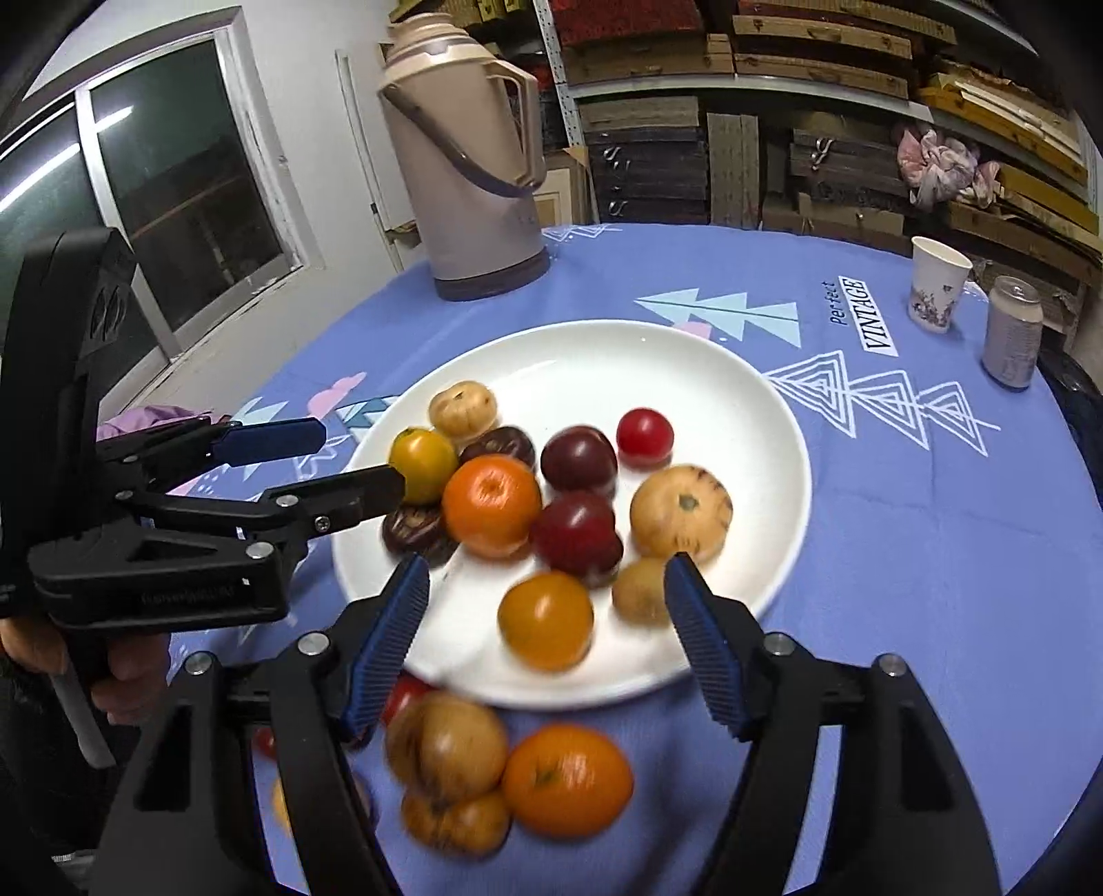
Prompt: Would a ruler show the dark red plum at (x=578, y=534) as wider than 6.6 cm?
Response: Nope.

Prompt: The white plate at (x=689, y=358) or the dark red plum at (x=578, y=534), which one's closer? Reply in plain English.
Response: Measured from the camera, the closer of the dark red plum at (x=578, y=534) and the white plate at (x=689, y=358) is the dark red plum.

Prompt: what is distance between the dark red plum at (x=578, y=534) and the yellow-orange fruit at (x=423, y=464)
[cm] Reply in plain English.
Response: The yellow-orange fruit at (x=423, y=464) lies at a distance from the dark red plum at (x=578, y=534) of about 8.2 cm.

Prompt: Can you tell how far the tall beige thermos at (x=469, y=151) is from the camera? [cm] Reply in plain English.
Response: Looking through the camera, the tall beige thermos at (x=469, y=151) is about 36.5 cm away.

